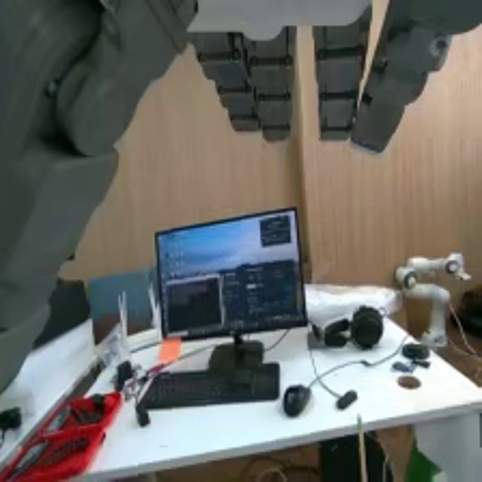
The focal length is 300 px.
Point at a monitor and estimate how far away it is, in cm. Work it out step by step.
Location: (237, 276)
Edge pixels: (160, 285), (300, 273)
Size in the image = √((300 − 160)² + (285 − 273)²) = 141 px
True size ≈ 52.7 cm
Depth = focal length × true size / size in the image = 300 × 52.7 / 141 = 112.1 cm
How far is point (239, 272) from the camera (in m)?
1.094
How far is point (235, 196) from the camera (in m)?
2.770
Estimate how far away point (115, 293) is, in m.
2.575
